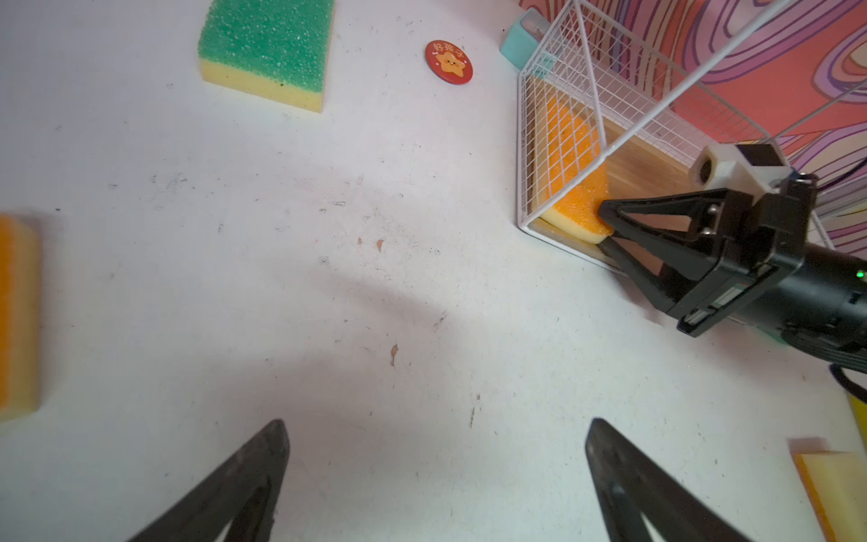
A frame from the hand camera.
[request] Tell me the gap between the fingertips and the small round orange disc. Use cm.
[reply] 29.9 centimeters
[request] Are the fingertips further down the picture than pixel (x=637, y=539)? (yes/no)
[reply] no
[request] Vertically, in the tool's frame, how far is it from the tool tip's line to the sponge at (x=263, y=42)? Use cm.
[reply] up: 12.0 centimeters
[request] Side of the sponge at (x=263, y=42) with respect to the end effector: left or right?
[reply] left
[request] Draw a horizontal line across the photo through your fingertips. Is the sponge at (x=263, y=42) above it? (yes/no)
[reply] yes
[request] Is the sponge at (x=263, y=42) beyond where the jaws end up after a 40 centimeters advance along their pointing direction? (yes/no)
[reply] no
